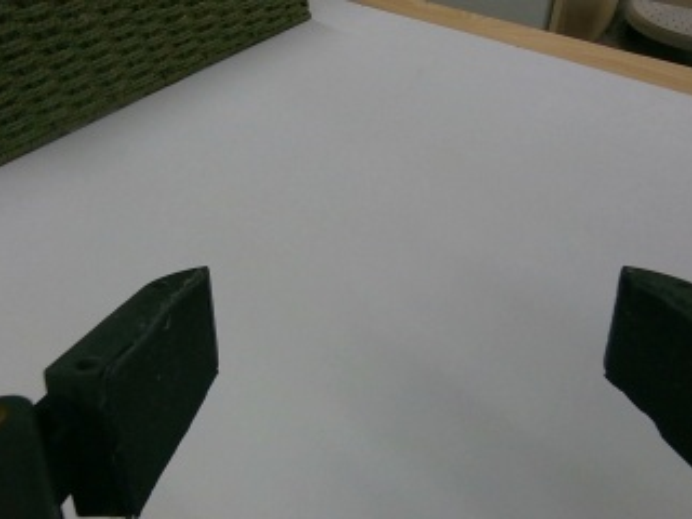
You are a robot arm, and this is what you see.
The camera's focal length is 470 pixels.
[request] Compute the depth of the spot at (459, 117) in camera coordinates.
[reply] 36.9 cm.
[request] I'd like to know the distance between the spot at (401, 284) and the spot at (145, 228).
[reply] 17.2 cm.
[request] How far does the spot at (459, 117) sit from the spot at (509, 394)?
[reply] 23.5 cm.
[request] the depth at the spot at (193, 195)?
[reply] 33.2 cm.
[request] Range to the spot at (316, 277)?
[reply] 27.2 cm.
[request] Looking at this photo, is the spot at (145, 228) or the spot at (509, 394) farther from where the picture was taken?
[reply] The spot at (145, 228).
